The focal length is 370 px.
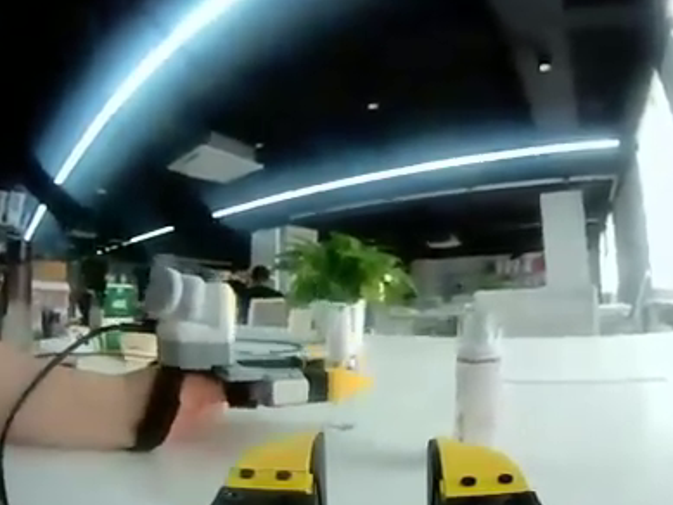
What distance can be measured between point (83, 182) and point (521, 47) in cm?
542.3

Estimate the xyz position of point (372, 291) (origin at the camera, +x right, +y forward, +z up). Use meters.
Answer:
(0.097, 0.976, -0.104)

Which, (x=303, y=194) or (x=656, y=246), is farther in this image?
(x=303, y=194)

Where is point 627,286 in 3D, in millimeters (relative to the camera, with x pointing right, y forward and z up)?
(3605, 3538, -401)

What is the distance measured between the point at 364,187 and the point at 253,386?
4.63m

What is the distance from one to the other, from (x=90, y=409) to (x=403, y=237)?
538.6 cm

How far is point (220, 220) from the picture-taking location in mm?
5617

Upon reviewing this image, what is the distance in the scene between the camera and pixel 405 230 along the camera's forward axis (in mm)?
5476

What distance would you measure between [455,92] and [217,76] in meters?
2.07

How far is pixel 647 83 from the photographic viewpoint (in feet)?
7.01

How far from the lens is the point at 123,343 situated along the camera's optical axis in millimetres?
637

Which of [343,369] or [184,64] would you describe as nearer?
[343,369]

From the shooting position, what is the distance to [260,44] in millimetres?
2444

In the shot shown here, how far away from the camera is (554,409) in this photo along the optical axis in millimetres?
324

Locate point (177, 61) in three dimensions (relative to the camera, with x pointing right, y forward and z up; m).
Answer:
(-1.362, 2.539, 1.560)

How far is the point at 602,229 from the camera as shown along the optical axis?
4.47 metres

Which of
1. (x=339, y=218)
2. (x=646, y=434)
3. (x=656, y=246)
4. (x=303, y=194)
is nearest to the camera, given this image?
(x=646, y=434)

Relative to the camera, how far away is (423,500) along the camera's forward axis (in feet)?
0.60

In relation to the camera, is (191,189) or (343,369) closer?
(343,369)

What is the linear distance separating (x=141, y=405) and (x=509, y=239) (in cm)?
547.2

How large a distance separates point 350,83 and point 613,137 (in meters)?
2.86

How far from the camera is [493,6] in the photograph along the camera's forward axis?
73.82 inches

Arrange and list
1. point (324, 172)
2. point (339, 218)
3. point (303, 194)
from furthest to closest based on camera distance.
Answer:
point (339, 218) → point (303, 194) → point (324, 172)
